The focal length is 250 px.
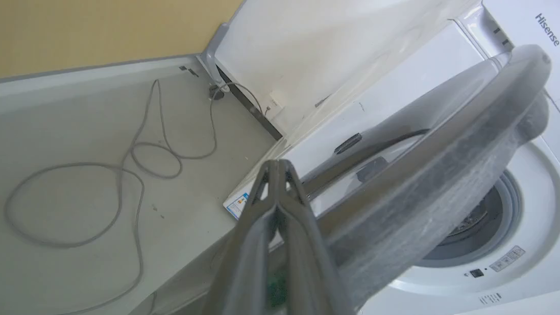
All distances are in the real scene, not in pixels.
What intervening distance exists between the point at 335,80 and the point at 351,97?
50.2 centimetres

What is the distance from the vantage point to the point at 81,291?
49.1 cm

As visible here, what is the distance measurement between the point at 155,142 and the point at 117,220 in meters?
0.27

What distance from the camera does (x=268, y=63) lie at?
1.08 meters

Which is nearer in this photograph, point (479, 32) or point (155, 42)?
point (479, 32)

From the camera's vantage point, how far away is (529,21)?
339mm

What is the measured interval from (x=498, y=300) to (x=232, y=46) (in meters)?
1.23

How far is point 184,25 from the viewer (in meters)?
0.83

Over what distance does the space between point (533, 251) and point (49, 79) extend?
47.91 inches

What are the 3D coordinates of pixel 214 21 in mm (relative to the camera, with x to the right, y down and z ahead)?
(-249, -514, 924)

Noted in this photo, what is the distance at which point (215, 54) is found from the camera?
3.751ft

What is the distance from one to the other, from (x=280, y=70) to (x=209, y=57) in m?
0.33

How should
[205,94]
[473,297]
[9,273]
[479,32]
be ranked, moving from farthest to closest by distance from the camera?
[205,94], [473,297], [9,273], [479,32]

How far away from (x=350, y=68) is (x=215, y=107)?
0.58 m

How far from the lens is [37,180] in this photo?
53.8cm

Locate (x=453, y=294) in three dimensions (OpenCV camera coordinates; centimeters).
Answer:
(42.4, 33.7, 59.6)

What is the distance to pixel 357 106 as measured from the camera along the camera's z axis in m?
0.48

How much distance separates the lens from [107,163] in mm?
663

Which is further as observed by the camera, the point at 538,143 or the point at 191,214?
the point at 191,214

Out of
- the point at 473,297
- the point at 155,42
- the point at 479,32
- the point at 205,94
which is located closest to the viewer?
the point at 479,32

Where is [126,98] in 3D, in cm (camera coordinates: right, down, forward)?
(-50.8, -19.5, 80.9)

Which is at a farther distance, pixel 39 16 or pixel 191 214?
pixel 191 214

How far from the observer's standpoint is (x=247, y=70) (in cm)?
113.3
